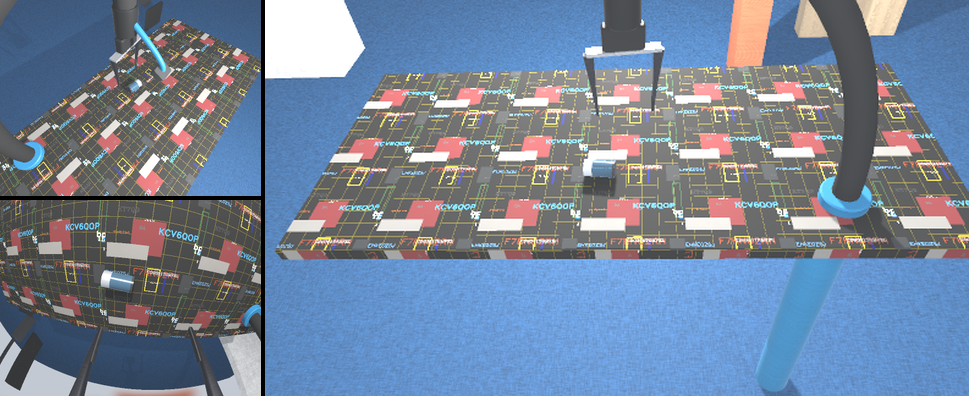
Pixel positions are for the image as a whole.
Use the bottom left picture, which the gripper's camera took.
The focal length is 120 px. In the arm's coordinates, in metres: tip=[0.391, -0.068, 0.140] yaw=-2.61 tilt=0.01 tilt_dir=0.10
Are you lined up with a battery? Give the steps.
Battery: at (117, 281)
Going straight down, the gripper lands at: (145, 275)
Error right in the image ≈ -0.051 m
Error up in the image ≈ 0.002 m
Image right, in the arm's axes = (cos(yaw), sin(yaw)) = (cos(-2.61), sin(-2.61)) = (-0.862, -0.507)
Image up, in the arm's axes = (-sin(yaw), cos(yaw)) = (0.507, -0.862)
Move = error right * image right + error up * image up = -0.051 * (-0.862, -0.507) + 0.002 * (0.507, -0.862) = (0.045, 0.024) m
Target = tip + move = (0.391, -0.068) + (0.045, 0.024) = (0.436, -0.044) m
Distance to move = sqrt(0.045^2 + 0.024^2) = 0.051 m
Lined up (within 0.02 m)? 0.051 >= 0.02, so no
